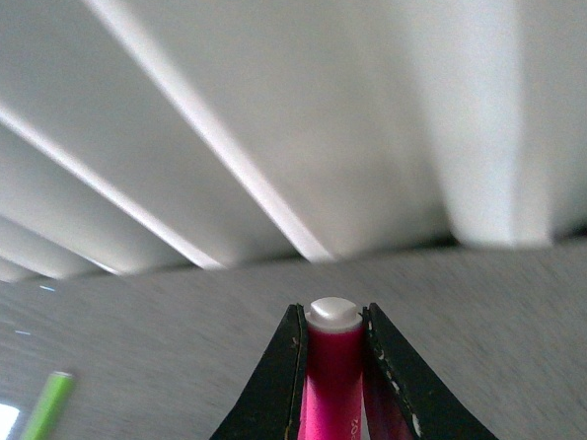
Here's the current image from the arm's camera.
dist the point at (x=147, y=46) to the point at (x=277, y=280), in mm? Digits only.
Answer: 260
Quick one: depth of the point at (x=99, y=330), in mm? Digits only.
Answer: 479
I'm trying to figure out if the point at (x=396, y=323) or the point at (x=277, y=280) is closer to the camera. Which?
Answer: point at (x=396, y=323)
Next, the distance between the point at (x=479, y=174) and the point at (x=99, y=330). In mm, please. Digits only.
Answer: 456
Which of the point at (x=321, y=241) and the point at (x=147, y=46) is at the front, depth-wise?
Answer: point at (x=147, y=46)
